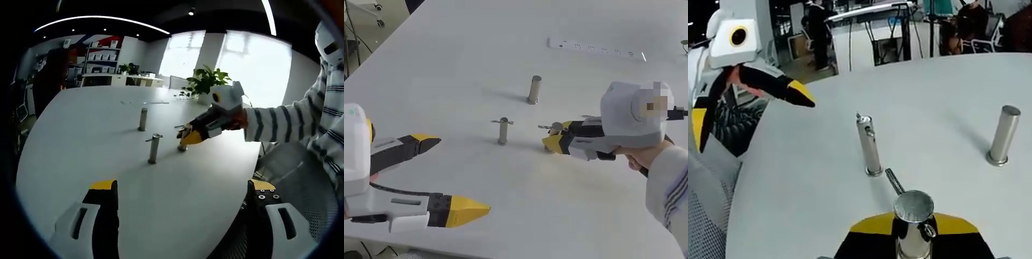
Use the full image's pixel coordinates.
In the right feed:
Which one's further back, the point at (770, 203) or the point at (785, 104)?
A: the point at (770, 203) B: the point at (785, 104)
Answer:
B
Give me the range from the camera to the point at (799, 182).
A: 33.6 in B: 16.4 in C: 3.9 in D: 8.0 in
Answer:
D
I want to know how far the point at (1027, 82) is from the camera.
A: 12.2 in B: 19.7 in C: 7.6 in
Answer:
A
Work out how far the point at (1027, 82) is from the point at (799, 182).
A: 38.0 in B: 137.2 in C: 20.0 in D: 72.2 in
Answer:
C
